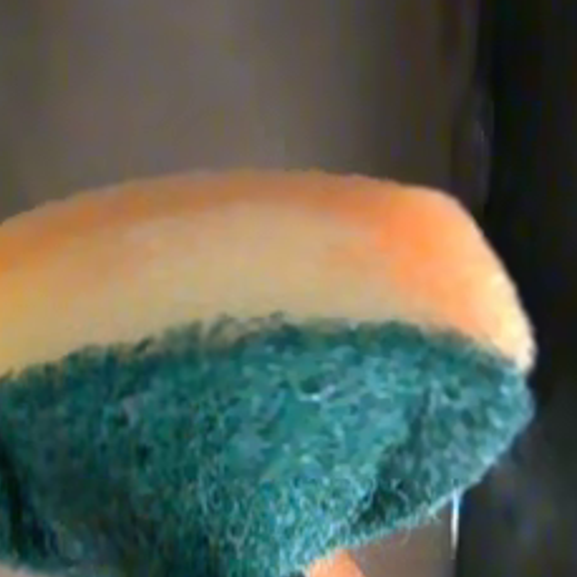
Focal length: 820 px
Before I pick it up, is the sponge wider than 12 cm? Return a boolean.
False
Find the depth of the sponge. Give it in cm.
Around 6.5 cm.
